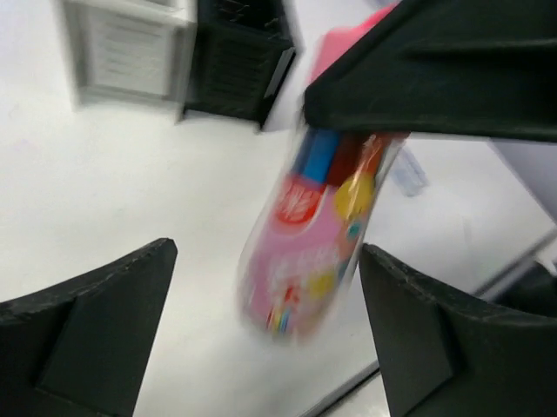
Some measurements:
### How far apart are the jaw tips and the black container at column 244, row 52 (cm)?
Around 27.1 centimetres.

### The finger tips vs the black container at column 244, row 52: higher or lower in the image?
Lower.

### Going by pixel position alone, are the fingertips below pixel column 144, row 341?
No.

